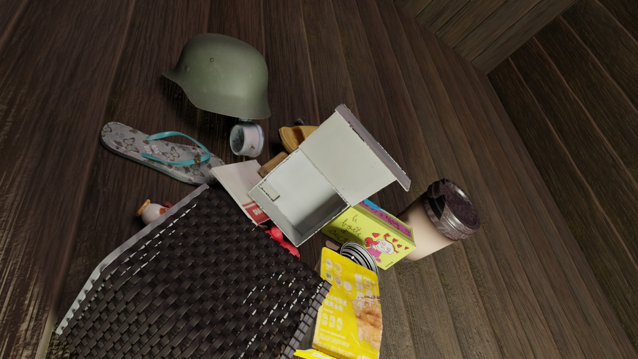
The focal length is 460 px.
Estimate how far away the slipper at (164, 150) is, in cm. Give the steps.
Edge pixels: (101, 130), (215, 178)
Actual size parallel to the image plane ≈ 25.4 cm
Apparent size = √((215 - 101)² + (178 - 130)²) = 124 px
Distance = focal length × actual size / apparent size = 460 × 25.4 / 124 = 94.2 cm
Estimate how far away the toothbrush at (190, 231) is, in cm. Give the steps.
Edge pixels: (153, 227), (237, 227)
Actual size parallel to the image plane ≈ 16.2 cm
Apparent size = 237 - 153 = 84 px
Distance = focal length × actual size / apparent size = 460 × 16.2 / 84 = 88.7 cm
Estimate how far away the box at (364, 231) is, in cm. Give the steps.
Edge pixels: (341, 213), (407, 254)
Actual size parallel to the image plane ≈ 19.7 cm
Apparent size = √((407 - 341)² + (254 - 213)²) = 78 px
Distance = focal length × actual size / apparent size = 460 × 19.7 / 78 = 116.2 cm
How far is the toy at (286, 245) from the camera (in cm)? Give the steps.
Edge pixels: (266, 230), (300, 259)
Actual size parallel to the image plane ≈ 9.5 cm
Apparent size = √((300 - 266)² + (259 - 230)²) = 45 px
Distance = focal length × actual size / apparent size = 460 × 9.5 / 45 = 97.1 cm
